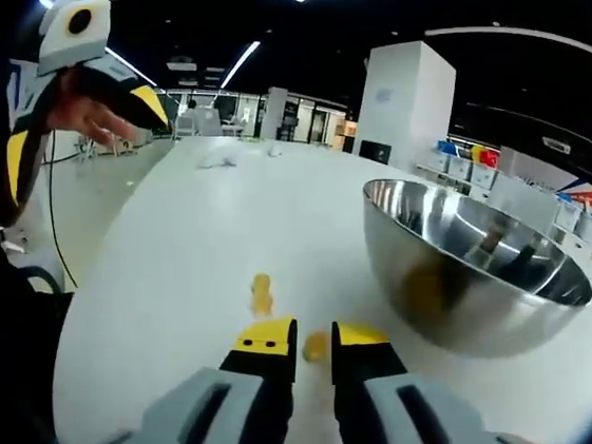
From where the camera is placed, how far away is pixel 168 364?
3.61 inches

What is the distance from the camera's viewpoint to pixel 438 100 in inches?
92.87

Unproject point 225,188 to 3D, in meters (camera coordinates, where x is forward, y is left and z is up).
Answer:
(0.387, 0.129, 0.060)

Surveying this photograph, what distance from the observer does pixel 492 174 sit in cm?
150.5

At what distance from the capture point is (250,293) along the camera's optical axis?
6.42 inches

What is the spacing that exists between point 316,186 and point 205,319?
404 mm

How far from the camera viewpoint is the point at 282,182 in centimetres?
47.8

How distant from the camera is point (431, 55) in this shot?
2.00 metres

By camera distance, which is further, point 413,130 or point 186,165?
point 413,130

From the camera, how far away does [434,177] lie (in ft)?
8.13

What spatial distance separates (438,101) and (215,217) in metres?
3.44

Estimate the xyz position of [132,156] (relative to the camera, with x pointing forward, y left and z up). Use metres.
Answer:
(4.237, 4.094, 1.544)

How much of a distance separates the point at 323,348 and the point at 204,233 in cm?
17.5

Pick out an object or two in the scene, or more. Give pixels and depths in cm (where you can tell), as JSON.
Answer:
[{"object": "white worktop", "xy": [208, 232], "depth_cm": 23.6}, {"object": "small orange candy", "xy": [316, 346], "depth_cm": 12.5}, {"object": "shiny steel bowl", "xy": [473, 265]}]

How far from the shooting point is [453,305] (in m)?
0.07

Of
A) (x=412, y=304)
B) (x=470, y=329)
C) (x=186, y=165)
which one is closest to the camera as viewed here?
(x=470, y=329)

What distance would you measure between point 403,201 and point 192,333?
199mm
